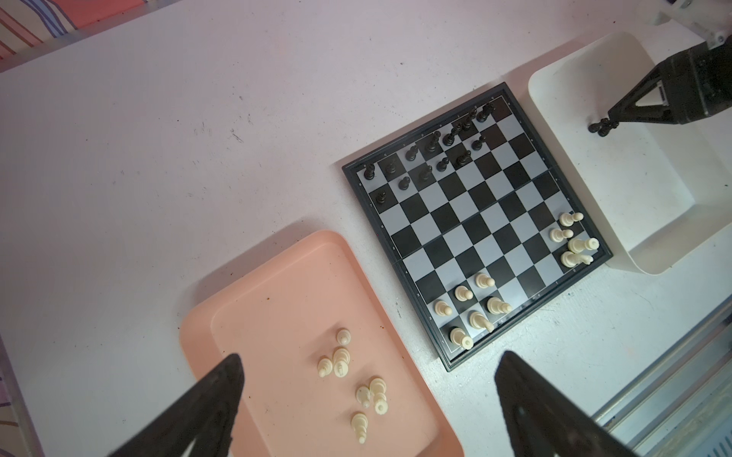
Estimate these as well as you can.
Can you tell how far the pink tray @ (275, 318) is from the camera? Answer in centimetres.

29.3 centimetres.

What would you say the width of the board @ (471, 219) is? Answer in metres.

0.245 metres.

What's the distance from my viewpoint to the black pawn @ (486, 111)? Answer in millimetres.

332 millimetres.

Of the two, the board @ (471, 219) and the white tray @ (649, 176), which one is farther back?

The white tray.

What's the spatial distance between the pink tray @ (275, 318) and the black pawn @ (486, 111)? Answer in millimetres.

354 millimetres.

